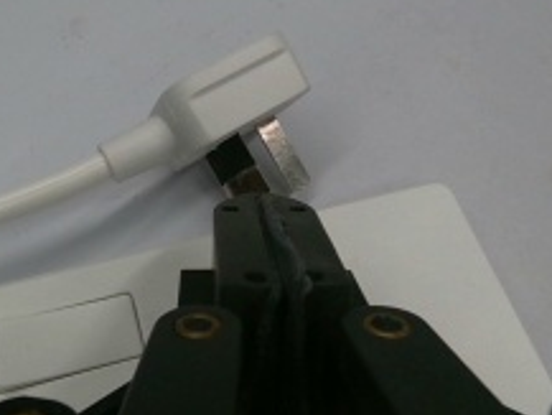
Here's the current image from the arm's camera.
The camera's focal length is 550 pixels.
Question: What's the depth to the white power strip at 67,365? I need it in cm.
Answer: Roughly 10.2 cm

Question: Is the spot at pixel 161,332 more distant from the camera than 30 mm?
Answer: Yes

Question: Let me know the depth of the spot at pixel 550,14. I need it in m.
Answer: Roughly 0.201 m

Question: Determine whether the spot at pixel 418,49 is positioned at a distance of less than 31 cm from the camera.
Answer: Yes

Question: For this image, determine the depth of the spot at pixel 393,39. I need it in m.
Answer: Roughly 0.186 m

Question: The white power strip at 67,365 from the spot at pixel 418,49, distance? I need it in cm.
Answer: Roughly 14.4 cm

